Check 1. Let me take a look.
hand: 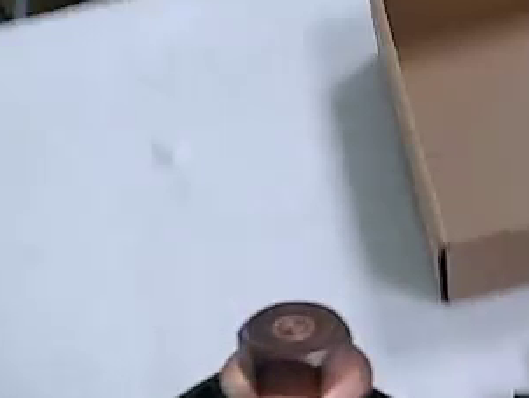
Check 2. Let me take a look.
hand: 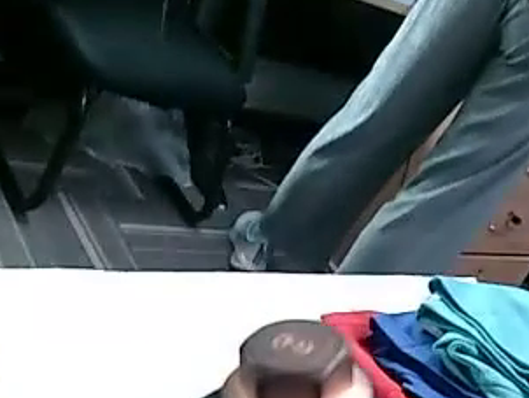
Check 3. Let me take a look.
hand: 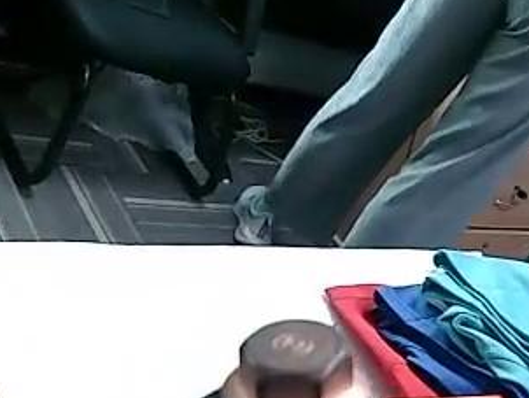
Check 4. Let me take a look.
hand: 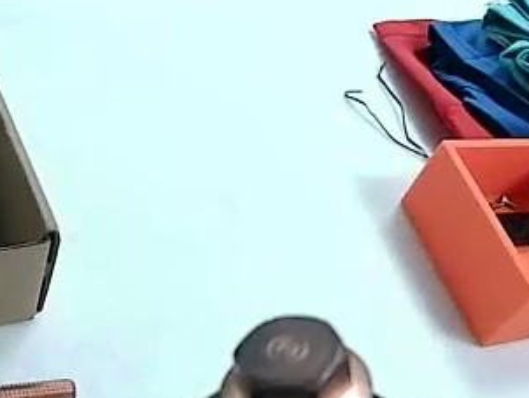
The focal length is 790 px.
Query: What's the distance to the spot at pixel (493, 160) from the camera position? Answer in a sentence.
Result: The camera is 17.3 in from the spot at pixel (493, 160).
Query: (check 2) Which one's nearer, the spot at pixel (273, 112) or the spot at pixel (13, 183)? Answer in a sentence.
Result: The spot at pixel (13, 183) is the nearer one.
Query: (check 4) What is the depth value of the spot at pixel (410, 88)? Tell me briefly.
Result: Estimated at 20.7 in.
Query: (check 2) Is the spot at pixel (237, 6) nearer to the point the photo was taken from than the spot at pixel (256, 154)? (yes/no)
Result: yes
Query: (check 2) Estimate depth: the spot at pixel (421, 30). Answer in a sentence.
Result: It's roughly 57.9 in from the lens.
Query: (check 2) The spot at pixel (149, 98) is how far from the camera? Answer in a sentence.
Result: I'd estimate 65.3 in.
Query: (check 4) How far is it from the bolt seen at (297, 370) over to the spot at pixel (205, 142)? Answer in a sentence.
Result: The distance is about 12.8 in.
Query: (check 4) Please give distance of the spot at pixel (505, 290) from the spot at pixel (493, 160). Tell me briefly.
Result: Around 3.5 in, point to point.
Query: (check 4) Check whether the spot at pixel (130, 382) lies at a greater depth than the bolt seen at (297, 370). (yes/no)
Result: yes
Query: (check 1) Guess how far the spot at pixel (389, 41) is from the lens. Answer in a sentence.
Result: The camera is 14.2 in from the spot at pixel (389, 41).
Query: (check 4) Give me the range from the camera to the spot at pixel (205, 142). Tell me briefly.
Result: Depth: 16.8 in.
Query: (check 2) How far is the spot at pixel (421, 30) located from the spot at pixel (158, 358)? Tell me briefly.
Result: Straight line: 43.7 in.
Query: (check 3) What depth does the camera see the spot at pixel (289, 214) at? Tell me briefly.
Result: 72.0 in from the camera.
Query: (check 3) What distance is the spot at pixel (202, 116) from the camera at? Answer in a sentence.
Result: I'd say 82.7 in.
